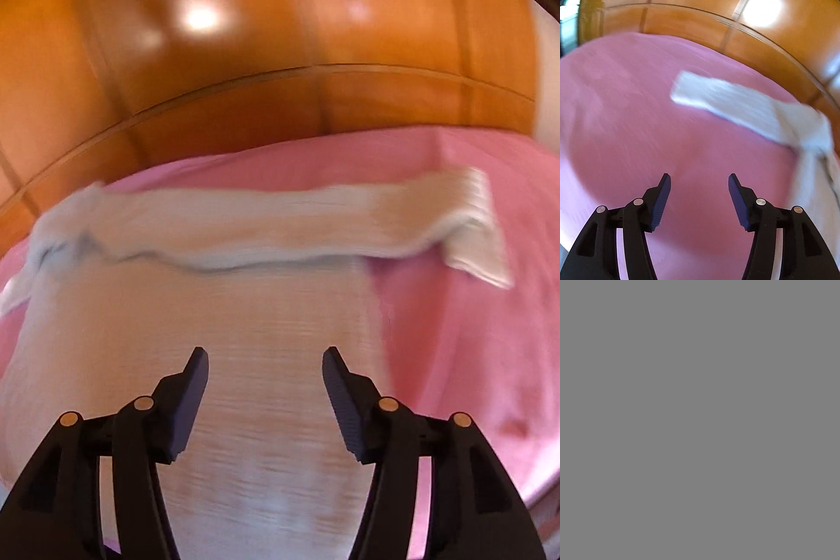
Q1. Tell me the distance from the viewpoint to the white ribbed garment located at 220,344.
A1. 0.204 m from the camera.

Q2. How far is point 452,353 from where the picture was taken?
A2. The depth is 0.183 m.

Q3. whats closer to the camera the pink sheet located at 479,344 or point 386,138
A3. The closer one is the pink sheet located at 479,344.

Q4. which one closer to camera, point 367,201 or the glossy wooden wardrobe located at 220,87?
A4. Point 367,201 is nearer the lens.

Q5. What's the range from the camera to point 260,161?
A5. About 0.394 m.

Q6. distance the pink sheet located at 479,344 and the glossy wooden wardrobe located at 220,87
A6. About 0.549 m apart.

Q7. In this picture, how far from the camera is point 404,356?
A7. 0.188 m, roughly.

